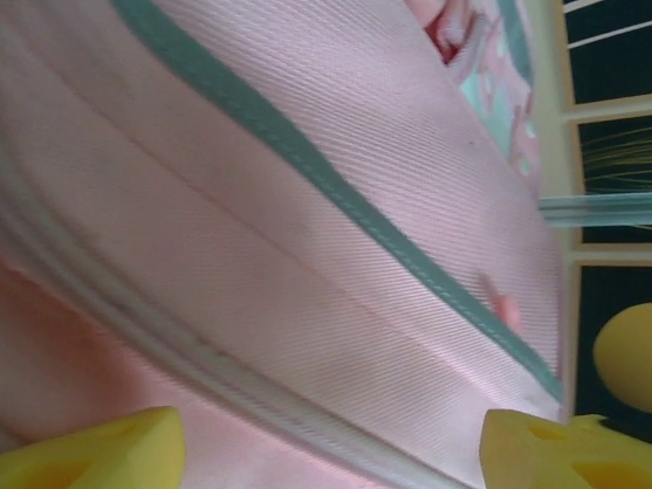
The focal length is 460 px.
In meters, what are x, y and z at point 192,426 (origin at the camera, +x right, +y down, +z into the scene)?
(-0.034, 0.046, 0.115)

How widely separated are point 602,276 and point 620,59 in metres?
0.392

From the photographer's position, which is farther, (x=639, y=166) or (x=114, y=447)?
(x=639, y=166)

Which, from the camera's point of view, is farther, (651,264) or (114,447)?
(651,264)

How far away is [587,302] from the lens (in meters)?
0.793

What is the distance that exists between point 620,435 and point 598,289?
27.63 inches

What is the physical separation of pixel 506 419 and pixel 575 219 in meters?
0.877

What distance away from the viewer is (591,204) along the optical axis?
831 millimetres

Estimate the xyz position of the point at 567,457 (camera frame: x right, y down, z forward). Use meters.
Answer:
(0.037, 0.032, 0.069)

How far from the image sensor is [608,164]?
0.736 meters

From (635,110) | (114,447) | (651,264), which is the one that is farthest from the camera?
(651,264)

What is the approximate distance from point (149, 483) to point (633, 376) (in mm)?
839

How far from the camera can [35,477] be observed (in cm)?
6.9

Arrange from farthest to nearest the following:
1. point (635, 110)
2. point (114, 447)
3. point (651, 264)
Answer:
point (651, 264)
point (635, 110)
point (114, 447)

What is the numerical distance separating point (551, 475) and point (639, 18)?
60.2 cm

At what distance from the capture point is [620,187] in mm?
788

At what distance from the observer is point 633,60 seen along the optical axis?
552mm

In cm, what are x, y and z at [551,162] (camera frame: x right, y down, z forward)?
(37.1, -13.5, 76.0)

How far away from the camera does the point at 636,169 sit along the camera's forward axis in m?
0.734

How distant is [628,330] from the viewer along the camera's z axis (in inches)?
29.39

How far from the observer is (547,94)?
625mm
